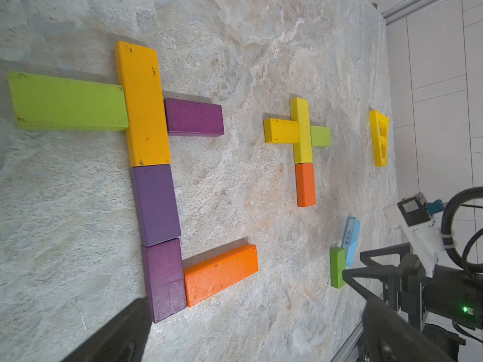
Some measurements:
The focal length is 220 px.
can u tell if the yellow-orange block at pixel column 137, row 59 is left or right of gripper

Hmm, left.

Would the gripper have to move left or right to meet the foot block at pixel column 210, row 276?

Left, as far as I can tell.

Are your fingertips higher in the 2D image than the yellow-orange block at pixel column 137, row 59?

No.

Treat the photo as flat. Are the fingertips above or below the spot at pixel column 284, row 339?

In the photo, the fingertips are above the spot at pixel column 284, row 339.

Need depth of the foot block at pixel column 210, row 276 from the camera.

Roughly 21.3cm.

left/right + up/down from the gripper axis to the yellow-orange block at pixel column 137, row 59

It's 9.5cm to the left and 8.7cm up.

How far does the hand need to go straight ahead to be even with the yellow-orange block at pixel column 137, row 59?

About 13.4cm along the axis.

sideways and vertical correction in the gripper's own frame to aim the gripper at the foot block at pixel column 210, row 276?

It's 4.5cm to the left and 8.6cm down in the gripper's frame.

